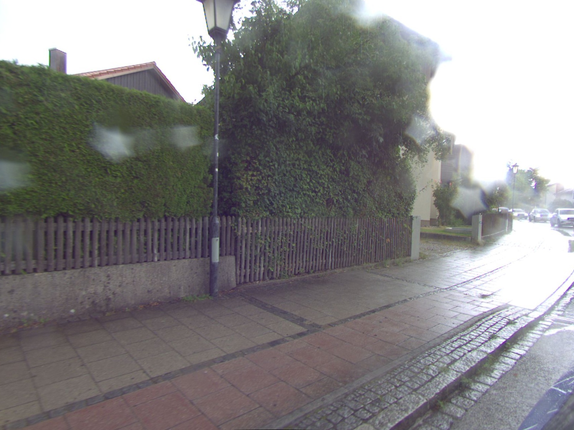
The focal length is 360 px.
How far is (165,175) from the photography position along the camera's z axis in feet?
14.8

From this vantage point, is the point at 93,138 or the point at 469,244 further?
the point at 469,244

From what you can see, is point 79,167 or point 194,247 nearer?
point 79,167

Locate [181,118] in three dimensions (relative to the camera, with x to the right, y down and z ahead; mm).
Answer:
(-1390, -1218, 4632)

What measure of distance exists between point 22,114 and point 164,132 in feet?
4.82

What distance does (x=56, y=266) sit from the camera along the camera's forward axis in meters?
3.86

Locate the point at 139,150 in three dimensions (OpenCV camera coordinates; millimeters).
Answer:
(-1776, -745, 4225)

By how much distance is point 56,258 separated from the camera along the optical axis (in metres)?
3.85

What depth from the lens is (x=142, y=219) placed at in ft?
14.6

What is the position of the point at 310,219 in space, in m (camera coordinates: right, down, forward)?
(0.43, 0.09, 6.51)

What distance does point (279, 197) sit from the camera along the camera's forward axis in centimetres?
606

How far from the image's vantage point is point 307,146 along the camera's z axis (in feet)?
21.3

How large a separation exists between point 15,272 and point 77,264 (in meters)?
0.57

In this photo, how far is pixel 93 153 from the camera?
3918 mm

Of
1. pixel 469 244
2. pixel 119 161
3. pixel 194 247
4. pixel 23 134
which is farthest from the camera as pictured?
pixel 469 244

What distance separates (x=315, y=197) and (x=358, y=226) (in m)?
1.39

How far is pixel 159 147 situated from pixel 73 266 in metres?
1.67

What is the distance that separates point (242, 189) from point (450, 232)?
1185cm

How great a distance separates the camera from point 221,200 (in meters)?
5.85

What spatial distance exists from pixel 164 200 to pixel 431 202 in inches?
817

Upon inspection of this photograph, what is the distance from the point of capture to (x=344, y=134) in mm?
6809

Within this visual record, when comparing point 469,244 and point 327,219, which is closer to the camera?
point 327,219

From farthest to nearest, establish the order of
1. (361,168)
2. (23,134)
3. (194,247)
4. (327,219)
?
(361,168)
(327,219)
(194,247)
(23,134)
